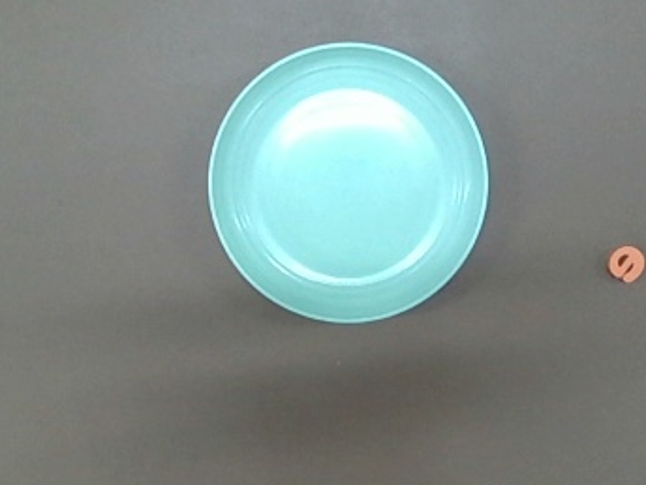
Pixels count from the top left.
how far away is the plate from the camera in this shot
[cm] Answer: 53.2
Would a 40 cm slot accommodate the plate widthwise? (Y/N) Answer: Y
